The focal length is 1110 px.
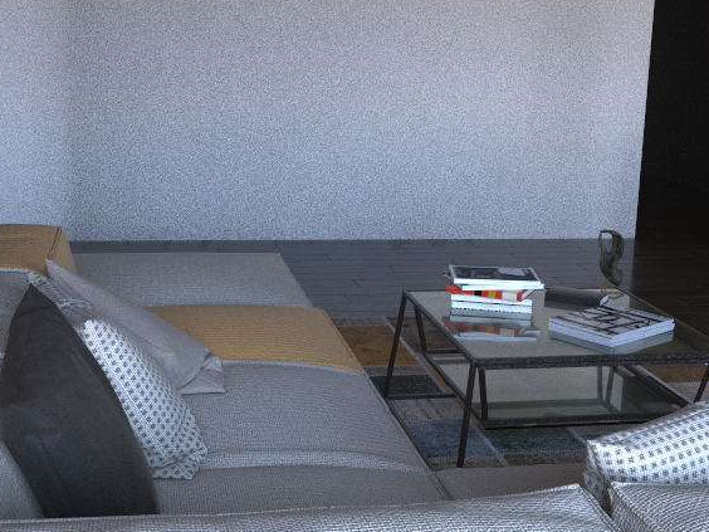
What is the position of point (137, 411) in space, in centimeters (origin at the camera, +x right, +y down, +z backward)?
(-40, 27, -208)

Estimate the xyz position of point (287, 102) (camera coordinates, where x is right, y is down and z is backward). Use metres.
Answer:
(-0.38, -0.93, -6.29)

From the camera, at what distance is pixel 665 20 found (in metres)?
9.61

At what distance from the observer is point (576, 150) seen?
6695 mm

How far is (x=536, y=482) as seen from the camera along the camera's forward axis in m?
2.21

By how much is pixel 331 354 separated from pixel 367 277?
8.48ft

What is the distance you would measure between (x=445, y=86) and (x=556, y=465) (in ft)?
14.3

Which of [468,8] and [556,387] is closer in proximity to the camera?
[556,387]

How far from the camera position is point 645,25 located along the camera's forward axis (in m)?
6.61

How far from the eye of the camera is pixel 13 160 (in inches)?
239

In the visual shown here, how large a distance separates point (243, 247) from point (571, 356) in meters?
3.49

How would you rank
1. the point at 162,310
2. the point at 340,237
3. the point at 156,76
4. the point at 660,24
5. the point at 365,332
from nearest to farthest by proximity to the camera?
1. the point at 162,310
2. the point at 365,332
3. the point at 156,76
4. the point at 340,237
5. the point at 660,24

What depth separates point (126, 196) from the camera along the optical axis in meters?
6.23

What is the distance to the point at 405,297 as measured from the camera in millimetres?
3626

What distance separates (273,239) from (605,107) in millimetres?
2145

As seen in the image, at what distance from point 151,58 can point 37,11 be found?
641 mm

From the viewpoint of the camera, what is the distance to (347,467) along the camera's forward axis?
2247 mm

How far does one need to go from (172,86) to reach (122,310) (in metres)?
3.81

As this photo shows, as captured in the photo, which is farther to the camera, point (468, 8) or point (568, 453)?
point (468, 8)

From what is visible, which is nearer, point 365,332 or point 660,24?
point 365,332

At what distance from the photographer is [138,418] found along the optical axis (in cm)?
208

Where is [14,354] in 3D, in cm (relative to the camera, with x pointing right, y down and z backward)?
(-56, 15, -186)

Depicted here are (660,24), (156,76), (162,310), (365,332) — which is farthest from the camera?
(660,24)
